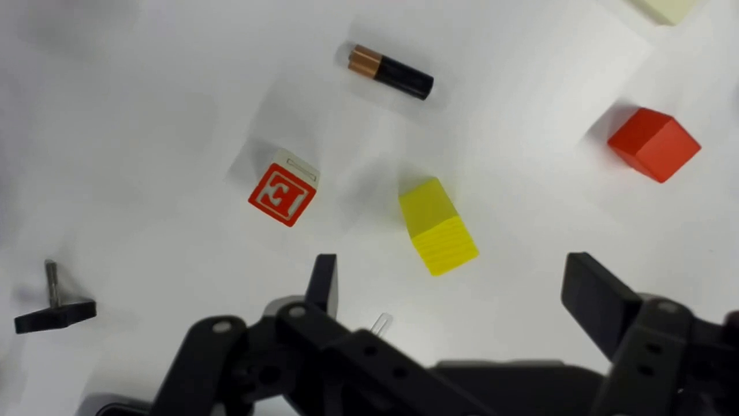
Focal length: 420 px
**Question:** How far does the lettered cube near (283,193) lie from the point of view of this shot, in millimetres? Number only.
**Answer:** 232

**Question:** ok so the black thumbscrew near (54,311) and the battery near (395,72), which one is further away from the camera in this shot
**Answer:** black thumbscrew

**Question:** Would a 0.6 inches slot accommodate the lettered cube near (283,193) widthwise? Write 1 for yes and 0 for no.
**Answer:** 0

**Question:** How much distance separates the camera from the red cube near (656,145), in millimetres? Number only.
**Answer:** 235

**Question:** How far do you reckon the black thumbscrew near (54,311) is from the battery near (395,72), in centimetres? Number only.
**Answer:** 25.3

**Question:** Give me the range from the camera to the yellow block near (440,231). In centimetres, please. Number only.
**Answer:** 21.2

